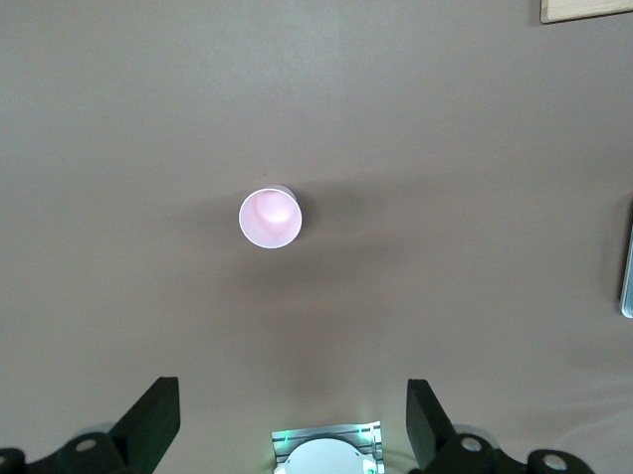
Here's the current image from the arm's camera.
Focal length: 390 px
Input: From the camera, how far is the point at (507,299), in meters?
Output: 0.600 meters.
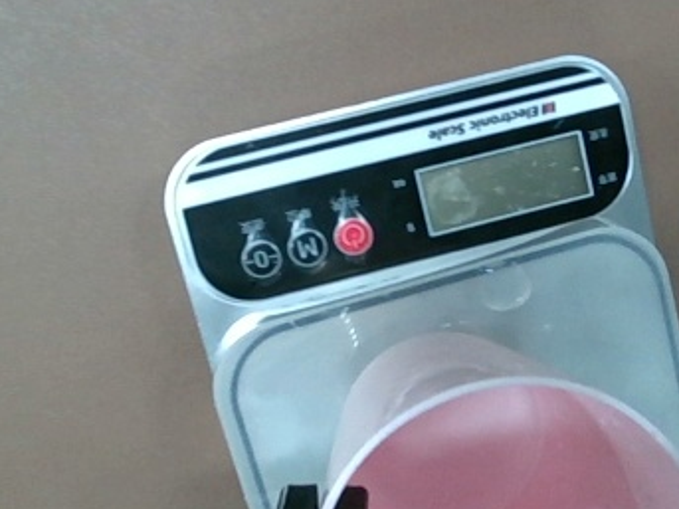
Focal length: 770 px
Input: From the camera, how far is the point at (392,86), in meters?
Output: 0.244 meters.
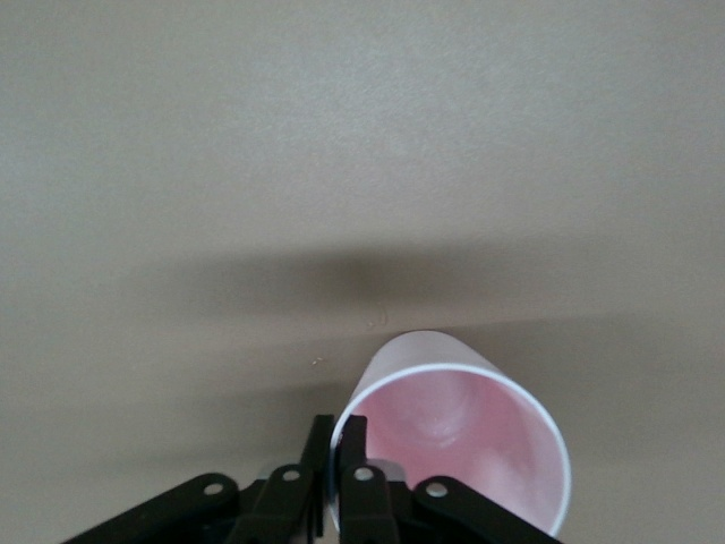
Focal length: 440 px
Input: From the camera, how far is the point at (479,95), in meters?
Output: 0.183 meters.
